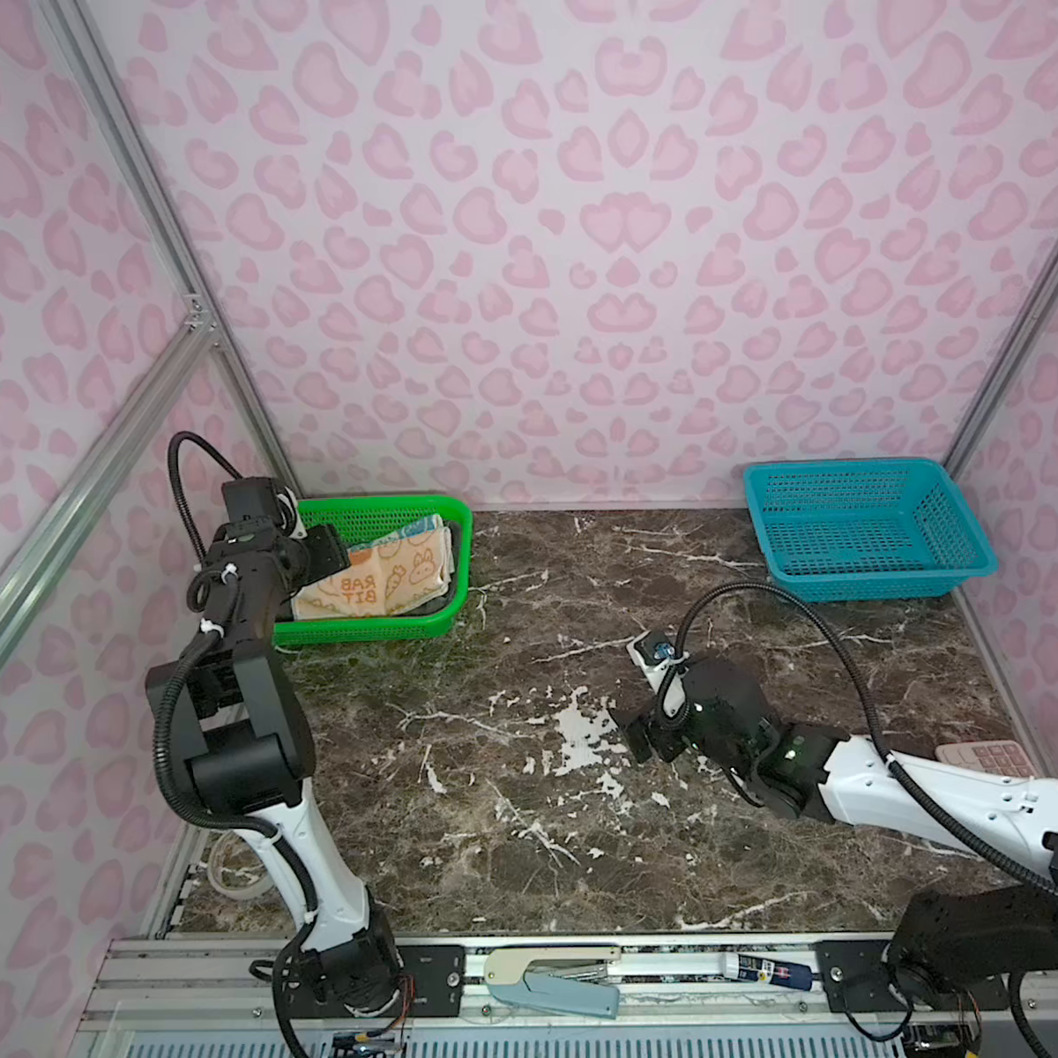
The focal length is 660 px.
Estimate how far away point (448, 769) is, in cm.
91.5
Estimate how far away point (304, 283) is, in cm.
94.1
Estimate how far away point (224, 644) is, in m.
0.548
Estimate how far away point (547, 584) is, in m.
1.126
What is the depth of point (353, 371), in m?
1.046
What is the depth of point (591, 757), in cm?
91.9
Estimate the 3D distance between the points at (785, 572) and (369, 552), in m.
0.656
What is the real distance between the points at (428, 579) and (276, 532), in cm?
29.2
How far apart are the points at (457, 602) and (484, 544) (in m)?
0.225
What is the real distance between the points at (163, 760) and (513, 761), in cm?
53.1
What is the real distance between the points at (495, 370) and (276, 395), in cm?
36.3
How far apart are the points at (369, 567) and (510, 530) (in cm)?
26.4
